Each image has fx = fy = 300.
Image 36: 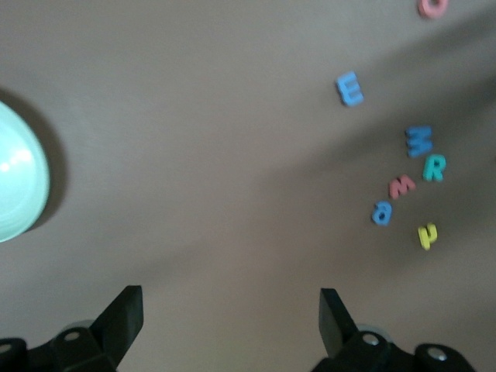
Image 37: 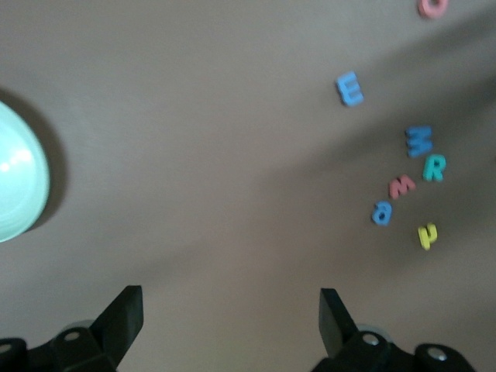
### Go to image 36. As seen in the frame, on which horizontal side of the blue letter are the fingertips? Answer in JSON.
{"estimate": "left"}

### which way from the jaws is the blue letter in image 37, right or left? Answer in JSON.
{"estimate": "right"}

